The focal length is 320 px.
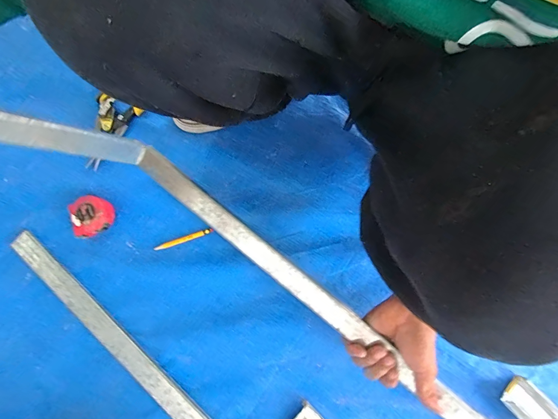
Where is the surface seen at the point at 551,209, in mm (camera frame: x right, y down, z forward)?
(193, 0, 234)

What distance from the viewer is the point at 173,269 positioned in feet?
1.792

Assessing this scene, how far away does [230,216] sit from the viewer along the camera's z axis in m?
0.469

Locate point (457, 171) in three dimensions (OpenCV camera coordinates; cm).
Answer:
(15.8, -3.4, 29.1)

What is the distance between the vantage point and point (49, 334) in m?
0.527

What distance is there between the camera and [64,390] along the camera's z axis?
50.1 centimetres

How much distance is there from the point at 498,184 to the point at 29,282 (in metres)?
0.689

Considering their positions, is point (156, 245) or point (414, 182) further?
point (156, 245)

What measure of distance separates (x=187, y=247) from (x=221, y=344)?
17.3 centimetres

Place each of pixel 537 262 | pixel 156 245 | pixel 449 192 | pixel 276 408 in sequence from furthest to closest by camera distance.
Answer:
1. pixel 156 245
2. pixel 276 408
3. pixel 449 192
4. pixel 537 262

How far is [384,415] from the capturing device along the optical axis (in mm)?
504

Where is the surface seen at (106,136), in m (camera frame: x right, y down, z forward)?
(-0.238, -0.101, 0.437)

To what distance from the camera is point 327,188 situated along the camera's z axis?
57.7 centimetres

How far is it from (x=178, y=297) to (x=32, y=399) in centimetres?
27.4

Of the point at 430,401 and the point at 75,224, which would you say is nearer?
the point at 430,401

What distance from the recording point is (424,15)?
25.5cm

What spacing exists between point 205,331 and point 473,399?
0.427 metres

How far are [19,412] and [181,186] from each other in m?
0.438

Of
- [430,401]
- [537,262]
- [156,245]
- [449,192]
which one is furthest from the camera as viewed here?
[156,245]

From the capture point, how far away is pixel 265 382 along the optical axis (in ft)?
1.675

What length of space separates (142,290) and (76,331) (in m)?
0.133

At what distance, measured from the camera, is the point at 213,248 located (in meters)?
0.553

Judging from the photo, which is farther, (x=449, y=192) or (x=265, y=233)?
(x=265, y=233)
